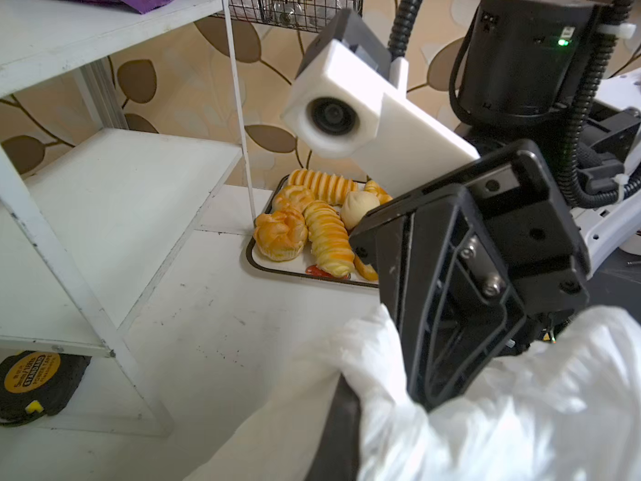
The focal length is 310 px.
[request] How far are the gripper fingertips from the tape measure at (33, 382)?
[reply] About 41.1 centimetres.
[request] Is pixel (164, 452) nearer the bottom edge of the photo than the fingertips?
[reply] Yes.
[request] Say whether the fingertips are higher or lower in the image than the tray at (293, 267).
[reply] Lower.
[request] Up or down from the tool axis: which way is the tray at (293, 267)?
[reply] Down.
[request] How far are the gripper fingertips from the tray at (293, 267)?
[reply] About 41.3 centimetres.
